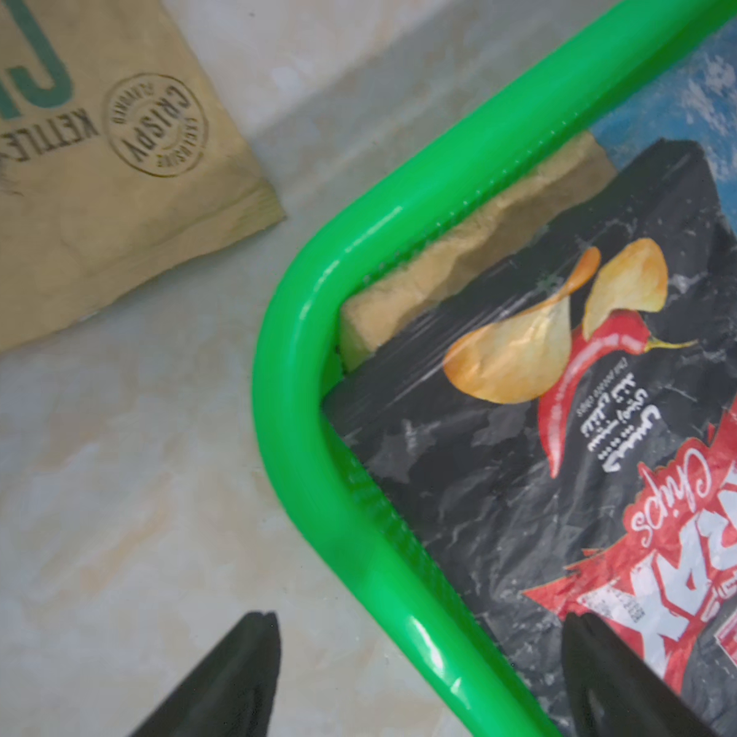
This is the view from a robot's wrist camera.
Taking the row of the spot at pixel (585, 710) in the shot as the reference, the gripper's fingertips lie above it.
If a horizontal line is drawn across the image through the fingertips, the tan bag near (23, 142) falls above it.
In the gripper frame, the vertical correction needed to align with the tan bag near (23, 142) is 0.097 meters up.
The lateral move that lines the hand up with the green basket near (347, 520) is 0.019 meters left.
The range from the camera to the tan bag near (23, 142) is 0.178 meters.
